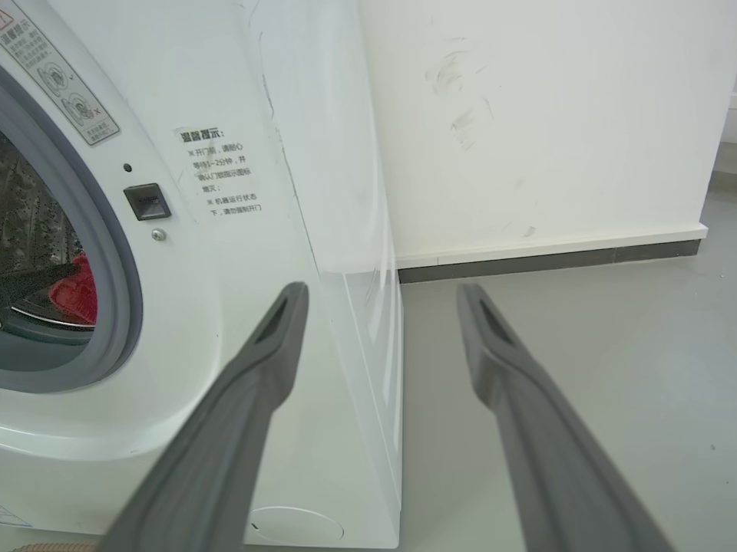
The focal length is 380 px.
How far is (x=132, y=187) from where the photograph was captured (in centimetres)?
23.1

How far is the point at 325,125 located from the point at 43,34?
0.543 feet

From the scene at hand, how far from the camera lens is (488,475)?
530mm

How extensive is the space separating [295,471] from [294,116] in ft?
1.049

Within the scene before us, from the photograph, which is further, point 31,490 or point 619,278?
point 619,278

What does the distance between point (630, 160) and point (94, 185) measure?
2.898ft

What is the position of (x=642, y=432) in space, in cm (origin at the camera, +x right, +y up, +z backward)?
(39.9, -22.8, -53.5)

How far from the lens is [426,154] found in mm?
790

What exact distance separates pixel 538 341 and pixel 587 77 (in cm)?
50.2

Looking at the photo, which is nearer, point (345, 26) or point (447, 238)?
point (345, 26)

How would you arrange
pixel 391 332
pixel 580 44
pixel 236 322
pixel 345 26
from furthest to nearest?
pixel 580 44 > pixel 391 332 > pixel 345 26 > pixel 236 322

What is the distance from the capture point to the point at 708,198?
40.25 inches

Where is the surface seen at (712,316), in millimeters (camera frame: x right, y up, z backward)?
(647, -76, -683)

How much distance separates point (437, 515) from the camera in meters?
0.498

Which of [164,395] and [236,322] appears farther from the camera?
[164,395]

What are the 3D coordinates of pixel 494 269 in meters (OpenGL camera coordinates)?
(0.303, 0.017, -0.905)

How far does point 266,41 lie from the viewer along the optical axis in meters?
0.182

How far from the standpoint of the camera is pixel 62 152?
0.226m

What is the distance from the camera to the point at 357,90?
1.527 feet

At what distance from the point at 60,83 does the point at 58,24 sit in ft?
0.102

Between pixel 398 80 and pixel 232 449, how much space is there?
77.9cm

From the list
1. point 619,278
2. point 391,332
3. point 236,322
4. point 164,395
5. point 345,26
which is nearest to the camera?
point 236,322

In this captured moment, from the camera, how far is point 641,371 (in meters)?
0.621
